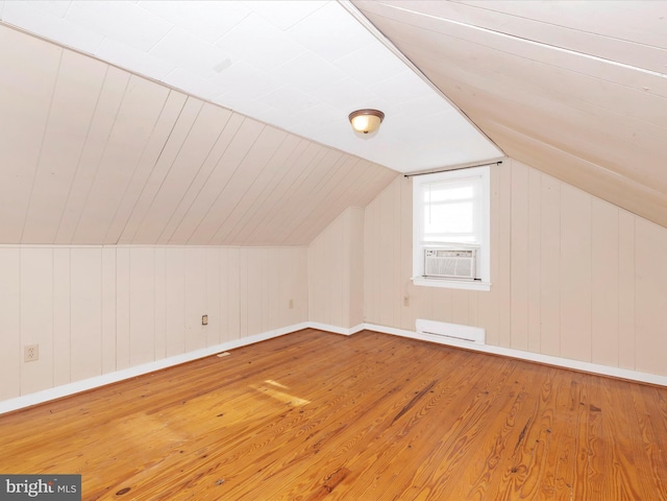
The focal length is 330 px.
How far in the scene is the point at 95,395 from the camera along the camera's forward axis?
2.71 metres

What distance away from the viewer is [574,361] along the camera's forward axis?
328cm

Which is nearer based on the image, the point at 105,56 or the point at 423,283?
the point at 105,56

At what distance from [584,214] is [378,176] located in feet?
7.20

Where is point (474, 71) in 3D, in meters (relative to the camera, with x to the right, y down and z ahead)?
(0.61, -0.77, 1.41)

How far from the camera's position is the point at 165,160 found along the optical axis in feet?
8.02

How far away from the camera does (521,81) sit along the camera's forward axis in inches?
49.7

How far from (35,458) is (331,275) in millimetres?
3363

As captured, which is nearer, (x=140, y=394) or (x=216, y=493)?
(x=216, y=493)

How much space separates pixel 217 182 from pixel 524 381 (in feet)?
10.8

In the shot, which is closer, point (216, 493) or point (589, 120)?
point (589, 120)

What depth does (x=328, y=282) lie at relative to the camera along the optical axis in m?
4.70

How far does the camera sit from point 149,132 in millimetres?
2197

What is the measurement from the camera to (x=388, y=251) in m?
4.55

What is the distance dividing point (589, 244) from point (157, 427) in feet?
13.1

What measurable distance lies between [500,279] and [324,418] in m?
2.52

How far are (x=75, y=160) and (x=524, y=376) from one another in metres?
4.03

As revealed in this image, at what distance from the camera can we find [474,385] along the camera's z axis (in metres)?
2.92

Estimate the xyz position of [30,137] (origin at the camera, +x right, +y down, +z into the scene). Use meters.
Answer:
(-1.74, -0.65, 1.89)

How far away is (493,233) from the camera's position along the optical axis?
374 cm

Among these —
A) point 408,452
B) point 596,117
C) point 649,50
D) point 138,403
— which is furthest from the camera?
point 138,403

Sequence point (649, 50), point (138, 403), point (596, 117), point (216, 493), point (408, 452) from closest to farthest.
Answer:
point (649, 50)
point (596, 117)
point (216, 493)
point (408, 452)
point (138, 403)

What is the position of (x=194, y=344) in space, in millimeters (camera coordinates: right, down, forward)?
(-1499, 1016, 3549)
